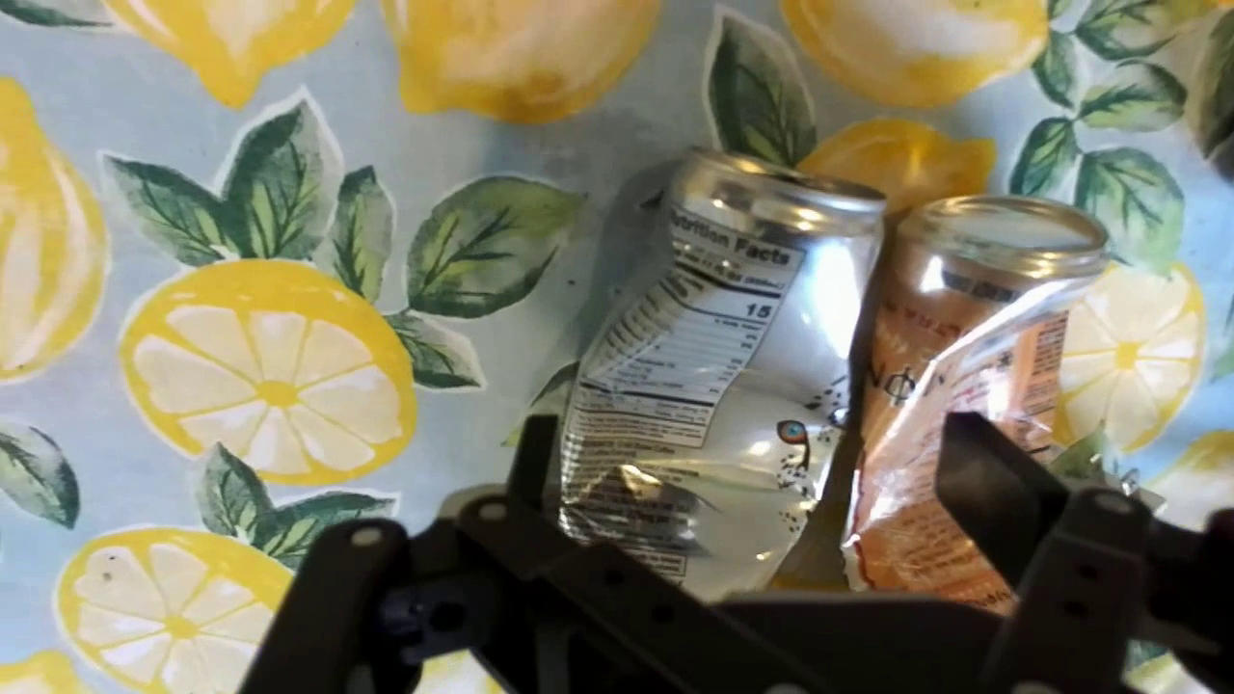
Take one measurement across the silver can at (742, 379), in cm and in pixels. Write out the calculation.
Real size ≈ 7.7 cm
Endpoints: (596, 331), (845, 414)
Size in the image = √((845 - 596)² + (414 - 331)²) = 262 px
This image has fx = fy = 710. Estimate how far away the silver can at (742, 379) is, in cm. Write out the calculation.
Depth = focal length × real size / size in the image = 710 × 7.7 / 262 = 20.9 cm
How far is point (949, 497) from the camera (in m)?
0.155
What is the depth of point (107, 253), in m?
0.194
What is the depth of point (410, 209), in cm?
20.1
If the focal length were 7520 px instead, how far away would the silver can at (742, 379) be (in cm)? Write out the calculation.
Depth = focal length × real size / size in the image = 7520 × 7.7 / 262 = 221.0 cm
